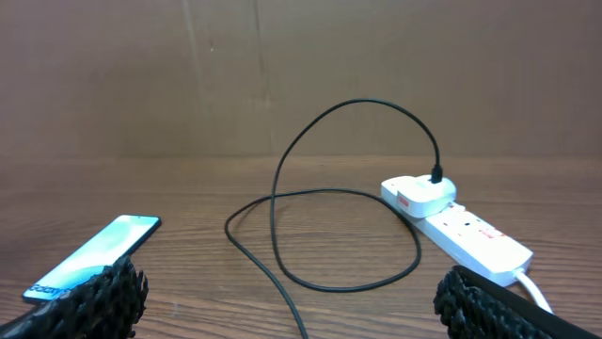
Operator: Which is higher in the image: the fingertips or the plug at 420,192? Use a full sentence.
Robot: In the image, the plug at 420,192 appears higher than the fingertips.
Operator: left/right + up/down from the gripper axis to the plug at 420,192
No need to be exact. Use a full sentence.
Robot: To center the plug at 420,192 on the tool axis, the gripper moves 15 centimeters to the right and 11 centimeters down.
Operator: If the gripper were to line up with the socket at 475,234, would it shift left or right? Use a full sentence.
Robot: Relative to my fingers, the socket at 475,234 is on my right.
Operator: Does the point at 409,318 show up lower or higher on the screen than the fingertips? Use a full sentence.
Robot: The point at 409,318 is lower in the 2D image.
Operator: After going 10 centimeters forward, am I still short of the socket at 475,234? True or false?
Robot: true
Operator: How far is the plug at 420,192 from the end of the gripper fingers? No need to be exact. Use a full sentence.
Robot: The separation between the fingertips and the plug at 420,192 measures 32 centimeters.
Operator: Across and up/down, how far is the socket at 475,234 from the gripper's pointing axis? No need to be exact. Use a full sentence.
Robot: The alignment correction needed for the socket at 475,234 in the gripper's frame is 20 centimeters to the right and 14 centimeters down.
